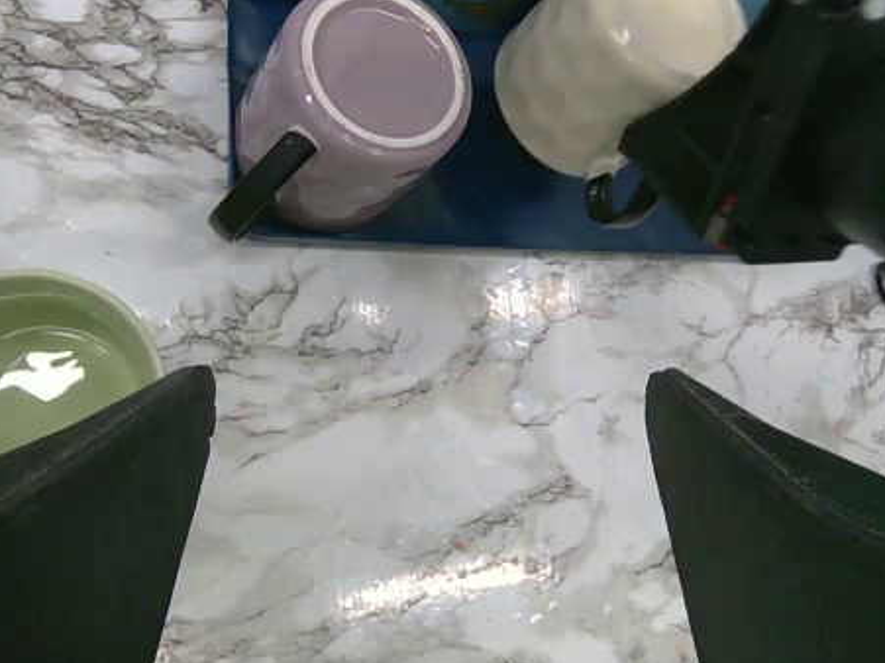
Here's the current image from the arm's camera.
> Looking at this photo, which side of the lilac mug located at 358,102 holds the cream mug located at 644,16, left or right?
right
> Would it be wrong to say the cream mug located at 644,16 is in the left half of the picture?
yes
